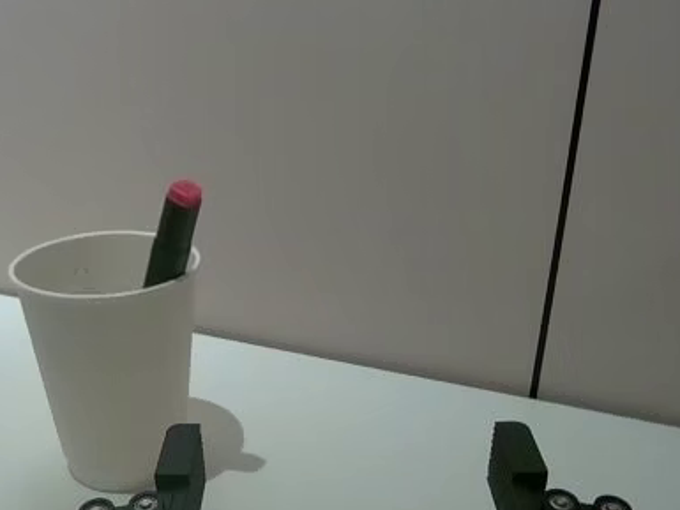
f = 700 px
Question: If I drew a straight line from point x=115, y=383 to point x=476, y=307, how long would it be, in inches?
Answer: about 9 inches

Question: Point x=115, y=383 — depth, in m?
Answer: about 0.30 meters

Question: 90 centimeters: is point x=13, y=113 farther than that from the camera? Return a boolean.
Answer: false

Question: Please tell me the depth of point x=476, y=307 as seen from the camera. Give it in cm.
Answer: about 44 centimeters

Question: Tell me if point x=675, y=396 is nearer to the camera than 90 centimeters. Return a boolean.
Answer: true

